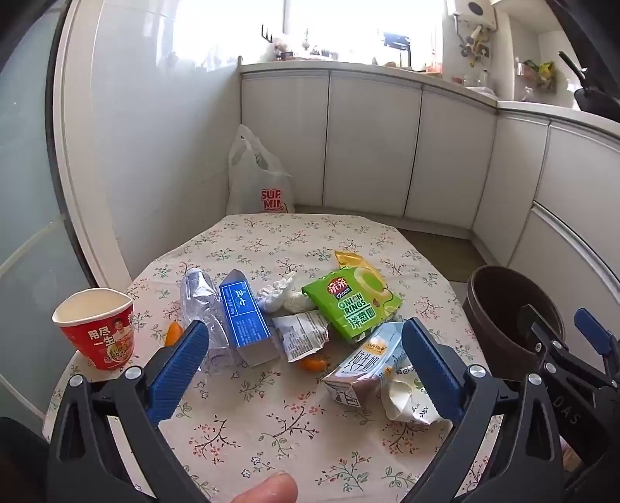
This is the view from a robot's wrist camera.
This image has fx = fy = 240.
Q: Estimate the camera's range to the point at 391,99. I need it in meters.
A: ~0.815 meters
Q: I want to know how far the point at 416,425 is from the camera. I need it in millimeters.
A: ~198 millimeters
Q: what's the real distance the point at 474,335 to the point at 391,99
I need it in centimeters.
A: ~95.9 centimeters
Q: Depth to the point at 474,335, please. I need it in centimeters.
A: ~30.5 centimeters
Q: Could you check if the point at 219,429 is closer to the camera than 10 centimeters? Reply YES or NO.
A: NO
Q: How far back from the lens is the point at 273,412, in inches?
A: ~8.7 inches
